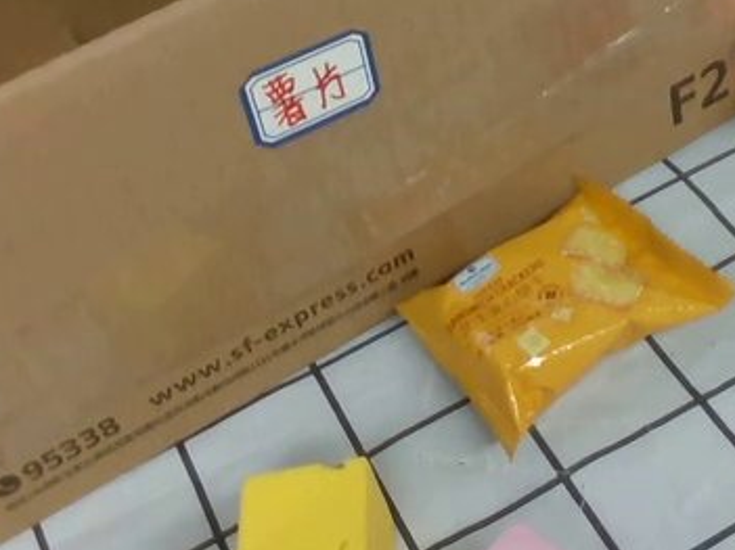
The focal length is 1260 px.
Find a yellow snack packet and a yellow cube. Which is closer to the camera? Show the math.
Yellow snack packet: pixel (589, 285), depth ~ 38.0 cm
Yellow cube: pixel (319, 528), depth ~ 32.9 cm
Compare the depths: 32.9 < 38.0
Closer to the camera: yellow cube
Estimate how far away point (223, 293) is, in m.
0.36
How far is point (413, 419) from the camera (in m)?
0.39
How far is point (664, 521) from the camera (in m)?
0.35
